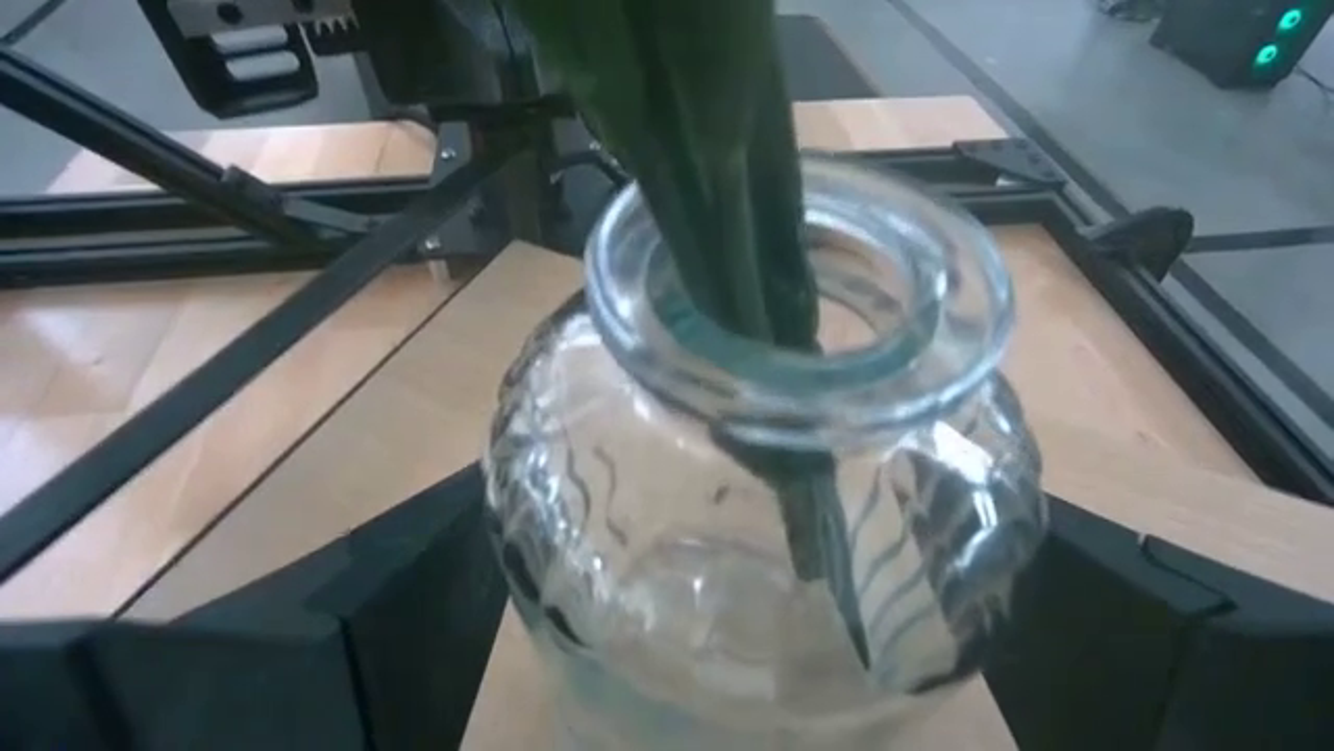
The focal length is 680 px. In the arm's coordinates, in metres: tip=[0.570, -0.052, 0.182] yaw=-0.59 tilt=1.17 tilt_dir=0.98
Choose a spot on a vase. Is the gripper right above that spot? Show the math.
Vase: at (701, 653)
Going straight down, the gripper lands: below the picture
Offset right in the picture ≈ -0.007 m
Offset up in the picture ≈ -0.035 m, after correcting for the viewing angle (in raw pixels, the point is above the landing spot)
Picture right, in the arm's axes = (cos(yaw), sin(yaw)) = (cos(-0.59), sin(-0.59)) = (0.831, -0.556)
Picture up, in the arm's axes = (-sin(yaw), cos(yaw)) = (0.556, 0.831)
Move = offset right * picture right + offset up * picture up = -0.007 * (0.831, -0.556) + (-0.035) * (0.556, 0.831) = (-0.025, -0.025) m
Target = tip + move = (0.570, -0.052) + (-0.025, -0.025) = (0.545, -0.077) m
Length of the move = sqrt((-0.025)^2 + (-0.025)^2) = 0.035 m
Lined up (within 0.02 m)? 0.035 >= 0.02, so no
